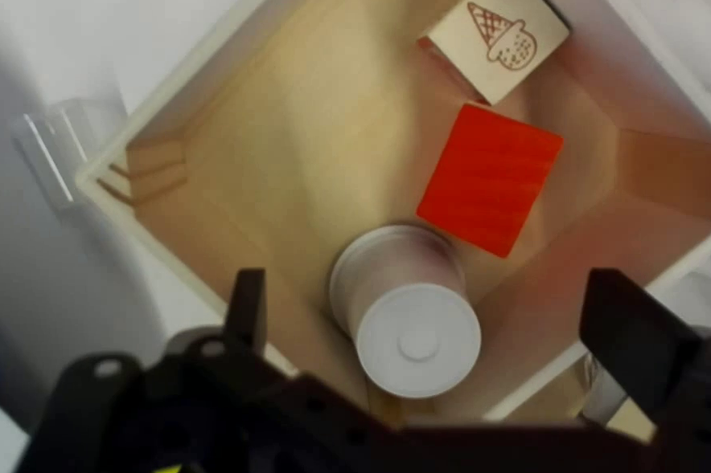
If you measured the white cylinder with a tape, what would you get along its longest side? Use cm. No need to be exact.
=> 6 cm
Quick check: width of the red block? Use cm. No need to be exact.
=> 3 cm
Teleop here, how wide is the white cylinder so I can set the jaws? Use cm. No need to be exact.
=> 4 cm
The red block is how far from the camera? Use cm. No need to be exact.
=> 18 cm
